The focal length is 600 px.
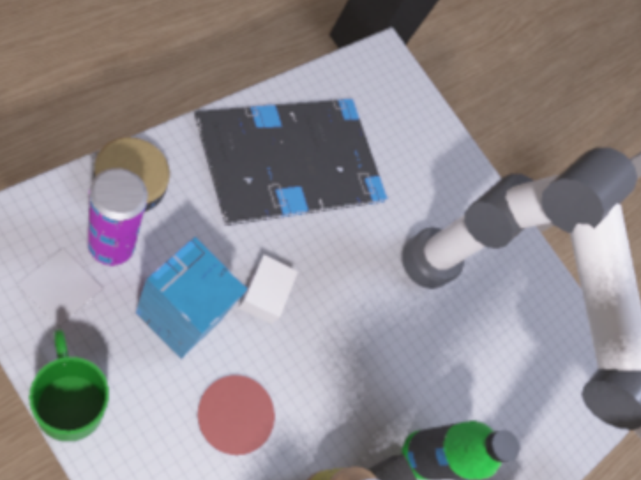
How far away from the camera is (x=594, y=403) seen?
0.592 metres

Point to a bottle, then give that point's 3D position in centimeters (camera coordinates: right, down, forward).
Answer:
[460,450], at (13.9, 21.3, 60.8)

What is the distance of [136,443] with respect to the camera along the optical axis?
1.955ft

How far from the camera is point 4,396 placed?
1.249 metres

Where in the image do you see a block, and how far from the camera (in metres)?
(267, 290), 0.685 metres

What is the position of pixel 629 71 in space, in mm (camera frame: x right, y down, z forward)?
(1154, -627, 2498)

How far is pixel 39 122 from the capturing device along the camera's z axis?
1.530 m

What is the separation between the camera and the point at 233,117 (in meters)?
0.785

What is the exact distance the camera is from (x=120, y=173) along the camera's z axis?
56.2 centimetres

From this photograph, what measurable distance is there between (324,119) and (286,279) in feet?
0.827

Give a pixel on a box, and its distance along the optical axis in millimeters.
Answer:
(188, 297), 554 millimeters

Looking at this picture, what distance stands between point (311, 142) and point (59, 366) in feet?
1.435

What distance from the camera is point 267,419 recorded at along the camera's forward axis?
25.75 inches

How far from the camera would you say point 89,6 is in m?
1.720

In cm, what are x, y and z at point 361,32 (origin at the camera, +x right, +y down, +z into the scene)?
(11.2, -61.2, 189.4)

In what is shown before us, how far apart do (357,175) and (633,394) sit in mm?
415

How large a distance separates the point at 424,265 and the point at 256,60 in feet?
4.172
